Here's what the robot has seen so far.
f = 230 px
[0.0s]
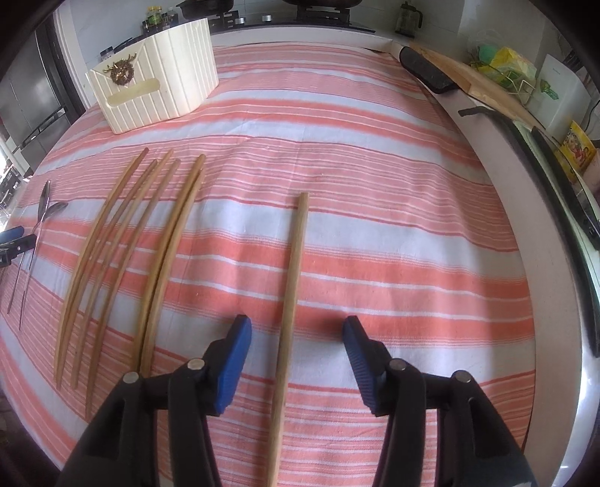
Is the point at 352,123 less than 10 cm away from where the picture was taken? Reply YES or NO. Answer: NO
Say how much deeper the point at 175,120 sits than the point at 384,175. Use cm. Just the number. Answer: 4.9
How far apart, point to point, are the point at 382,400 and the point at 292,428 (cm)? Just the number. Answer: 6.1
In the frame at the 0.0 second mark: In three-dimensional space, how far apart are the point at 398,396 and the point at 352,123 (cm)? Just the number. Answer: 23.7
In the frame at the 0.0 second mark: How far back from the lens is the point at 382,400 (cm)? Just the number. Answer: 6.4
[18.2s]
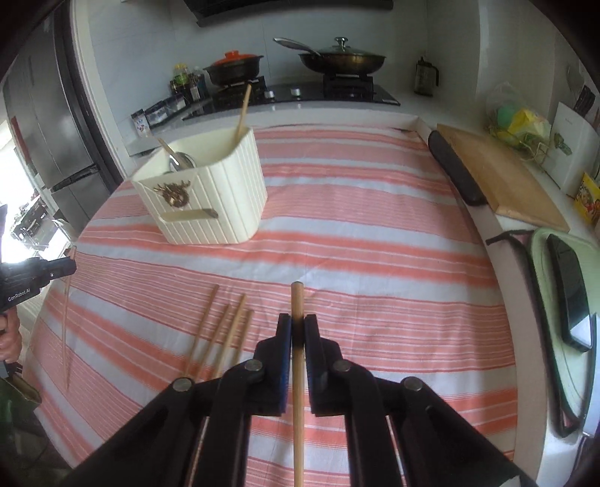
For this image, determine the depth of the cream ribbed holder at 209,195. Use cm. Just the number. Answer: 23.8
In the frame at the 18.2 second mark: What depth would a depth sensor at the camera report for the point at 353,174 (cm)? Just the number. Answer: 38.4
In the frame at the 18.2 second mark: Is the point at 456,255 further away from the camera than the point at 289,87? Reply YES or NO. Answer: NO
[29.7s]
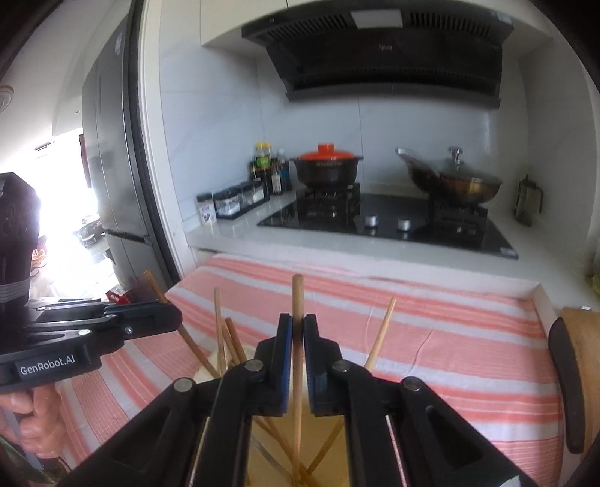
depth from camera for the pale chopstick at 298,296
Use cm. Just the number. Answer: 12.8
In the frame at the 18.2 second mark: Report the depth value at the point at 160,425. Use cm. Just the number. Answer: 4.8
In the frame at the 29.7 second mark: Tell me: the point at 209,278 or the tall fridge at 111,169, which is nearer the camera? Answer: point at 209,278
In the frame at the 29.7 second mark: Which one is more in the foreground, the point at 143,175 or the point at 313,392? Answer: point at 313,392
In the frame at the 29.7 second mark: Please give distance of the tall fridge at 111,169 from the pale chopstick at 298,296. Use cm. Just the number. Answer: 109.4
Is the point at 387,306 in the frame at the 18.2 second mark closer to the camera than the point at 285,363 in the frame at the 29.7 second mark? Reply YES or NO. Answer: NO
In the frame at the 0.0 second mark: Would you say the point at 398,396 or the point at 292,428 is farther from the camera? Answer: point at 292,428
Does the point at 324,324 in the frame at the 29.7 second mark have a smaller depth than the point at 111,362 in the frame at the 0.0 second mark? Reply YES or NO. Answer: NO
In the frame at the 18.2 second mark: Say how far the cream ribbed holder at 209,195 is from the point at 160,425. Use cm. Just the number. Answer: 23.2
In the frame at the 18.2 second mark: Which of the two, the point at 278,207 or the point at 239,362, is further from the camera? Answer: point at 278,207
